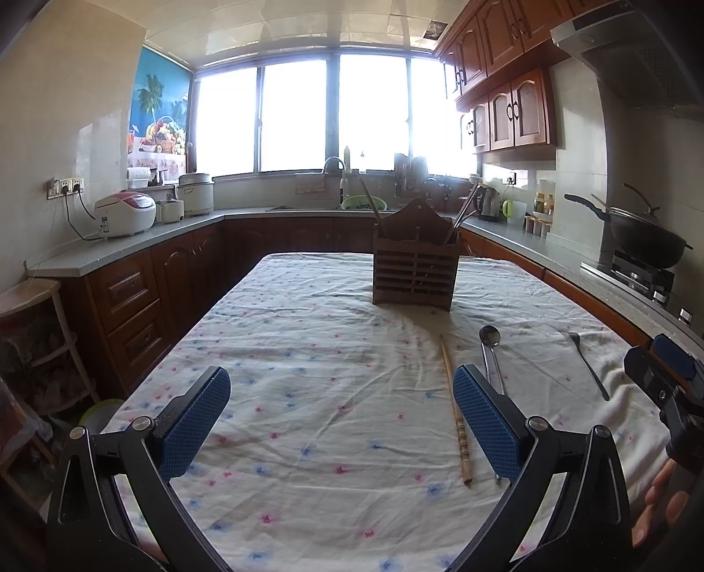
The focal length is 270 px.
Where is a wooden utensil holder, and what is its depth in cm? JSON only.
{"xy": [416, 273], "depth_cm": 45.3}
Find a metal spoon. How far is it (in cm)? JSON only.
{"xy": [489, 337], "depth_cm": 34.9}
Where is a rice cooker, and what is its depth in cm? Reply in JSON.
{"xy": [126, 214], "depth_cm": 94.3}
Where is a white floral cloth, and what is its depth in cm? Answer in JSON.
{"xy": [308, 352], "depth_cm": 33.9}
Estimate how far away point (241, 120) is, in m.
2.048
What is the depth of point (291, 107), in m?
2.011
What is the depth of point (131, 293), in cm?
84.4
